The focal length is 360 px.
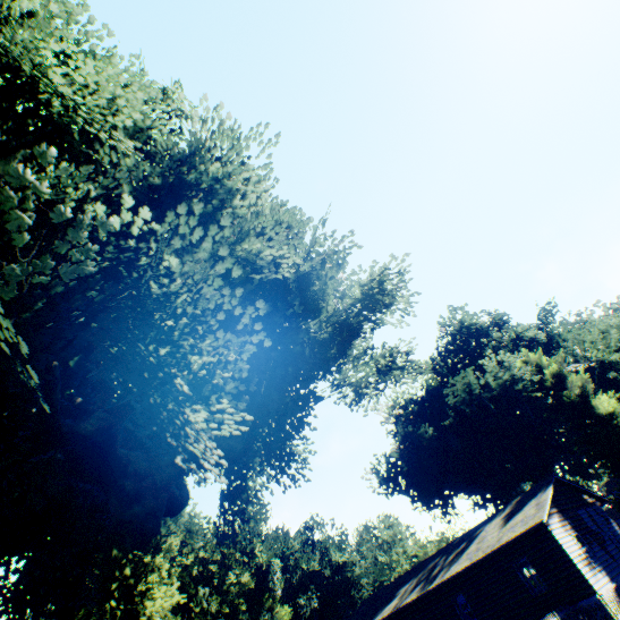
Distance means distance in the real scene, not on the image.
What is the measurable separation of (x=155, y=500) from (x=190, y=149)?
678 inches

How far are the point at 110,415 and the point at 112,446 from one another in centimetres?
262

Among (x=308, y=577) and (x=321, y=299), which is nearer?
(x=321, y=299)

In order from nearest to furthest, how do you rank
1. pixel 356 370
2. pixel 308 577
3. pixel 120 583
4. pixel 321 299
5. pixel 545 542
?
pixel 120 583, pixel 545 542, pixel 321 299, pixel 356 370, pixel 308 577

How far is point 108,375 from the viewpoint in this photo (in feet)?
43.5

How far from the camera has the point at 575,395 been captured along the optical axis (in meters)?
28.0

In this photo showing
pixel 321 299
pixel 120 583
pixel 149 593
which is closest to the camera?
pixel 149 593

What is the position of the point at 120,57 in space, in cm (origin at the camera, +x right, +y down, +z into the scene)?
(-1002, -1335, 1892)

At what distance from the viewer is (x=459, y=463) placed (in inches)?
1342

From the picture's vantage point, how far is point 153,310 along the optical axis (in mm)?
13740

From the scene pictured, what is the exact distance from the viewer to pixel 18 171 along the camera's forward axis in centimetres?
932

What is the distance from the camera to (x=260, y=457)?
29.5m

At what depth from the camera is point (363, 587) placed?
174 ft

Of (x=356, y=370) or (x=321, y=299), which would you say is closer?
(x=321, y=299)

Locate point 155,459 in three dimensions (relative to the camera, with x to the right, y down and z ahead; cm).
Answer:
(-813, 787, 1890)

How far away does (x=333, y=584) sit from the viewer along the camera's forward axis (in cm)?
5151

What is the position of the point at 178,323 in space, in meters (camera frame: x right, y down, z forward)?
(-4.56, 0.47, 12.44)

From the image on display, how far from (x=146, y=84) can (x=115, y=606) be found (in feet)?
74.9

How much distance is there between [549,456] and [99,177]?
42.4 meters

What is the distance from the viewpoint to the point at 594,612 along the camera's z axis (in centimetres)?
1957

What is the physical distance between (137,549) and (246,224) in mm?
15578

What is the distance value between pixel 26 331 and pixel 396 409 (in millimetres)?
46427

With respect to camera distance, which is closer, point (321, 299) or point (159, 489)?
point (159, 489)
